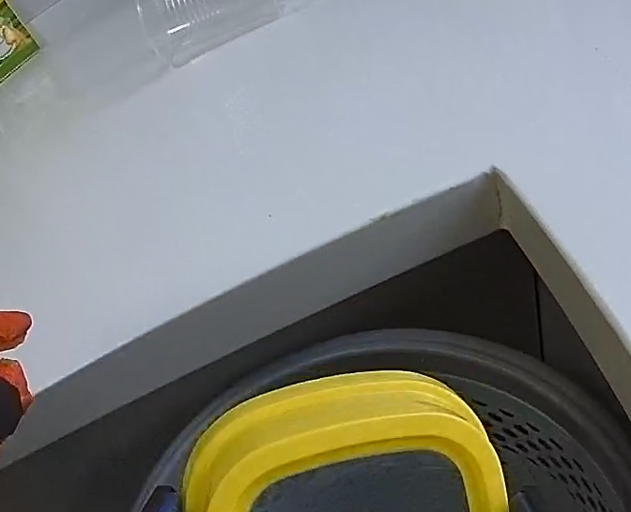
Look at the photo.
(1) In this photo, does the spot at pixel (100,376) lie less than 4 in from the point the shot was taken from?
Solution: no
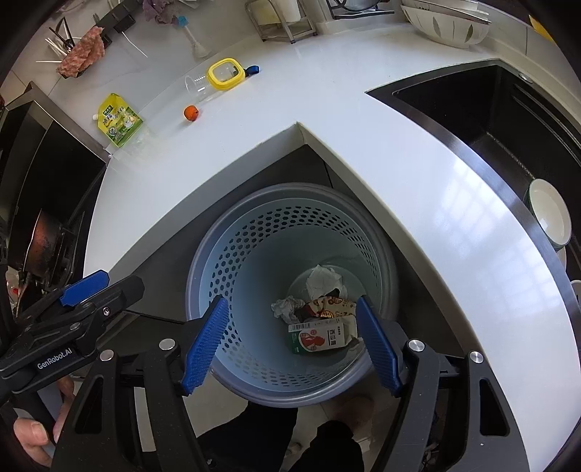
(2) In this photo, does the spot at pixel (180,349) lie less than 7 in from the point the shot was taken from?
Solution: yes
